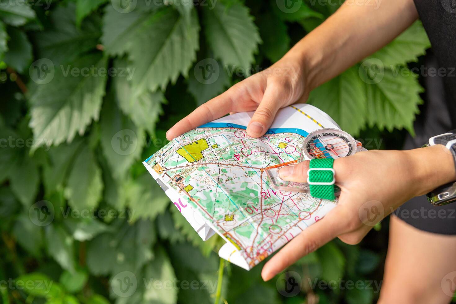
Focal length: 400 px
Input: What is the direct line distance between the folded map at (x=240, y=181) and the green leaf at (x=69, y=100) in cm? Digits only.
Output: 27.4
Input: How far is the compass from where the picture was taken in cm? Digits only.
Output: 39.4
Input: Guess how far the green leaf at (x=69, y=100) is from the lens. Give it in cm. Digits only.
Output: 51.3
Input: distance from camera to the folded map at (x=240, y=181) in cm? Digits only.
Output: 37.1
